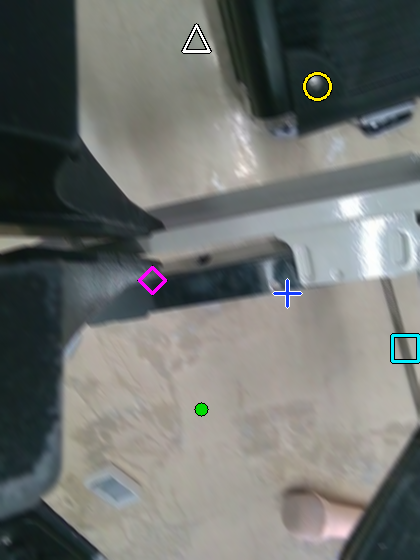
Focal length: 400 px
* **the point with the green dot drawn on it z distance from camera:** 14 in
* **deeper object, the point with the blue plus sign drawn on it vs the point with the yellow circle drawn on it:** The point with the blue plus sign drawn on it
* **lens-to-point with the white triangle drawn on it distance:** 8 in
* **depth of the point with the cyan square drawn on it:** 14 in
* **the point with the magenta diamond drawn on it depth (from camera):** 6 in
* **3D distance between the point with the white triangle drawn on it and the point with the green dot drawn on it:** 11 in
